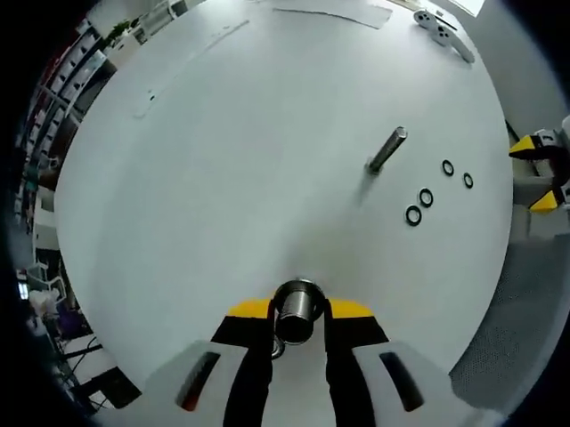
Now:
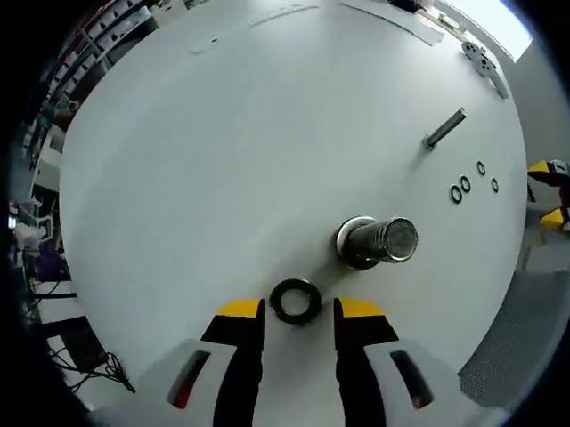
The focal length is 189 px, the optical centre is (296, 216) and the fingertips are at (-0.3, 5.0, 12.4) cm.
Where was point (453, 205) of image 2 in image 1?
[411, 228]
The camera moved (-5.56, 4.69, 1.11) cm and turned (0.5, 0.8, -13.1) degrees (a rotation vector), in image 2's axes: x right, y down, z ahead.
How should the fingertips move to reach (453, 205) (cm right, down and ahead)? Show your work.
In image 1: (411, 228)
Lens distortion: too large to triangulate
Estimated depth ~ 13.7 cm
Right of the camera ~ 15.4 cm
Down from the camera ~ -1.0 cm
From the fingertips = (right, down, depth) - fingertips = (15.4, -1.0, 13.7) - (-0.3, 5.0, 12.4) = (15.7, -6.0, 1.3) cm
Would the fingertips close on that exact spot? no
